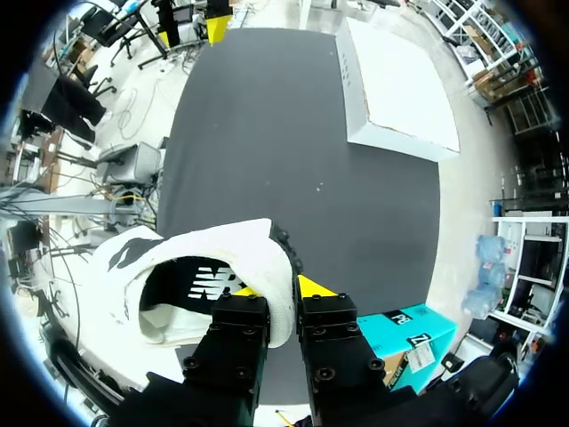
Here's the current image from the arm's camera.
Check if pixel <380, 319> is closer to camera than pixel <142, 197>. Yes
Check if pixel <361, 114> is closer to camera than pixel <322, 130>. Yes
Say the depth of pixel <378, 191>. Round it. 15 in
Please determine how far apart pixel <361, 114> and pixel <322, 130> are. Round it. 4 in
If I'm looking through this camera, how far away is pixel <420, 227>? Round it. 15 in
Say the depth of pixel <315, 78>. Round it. 15 in
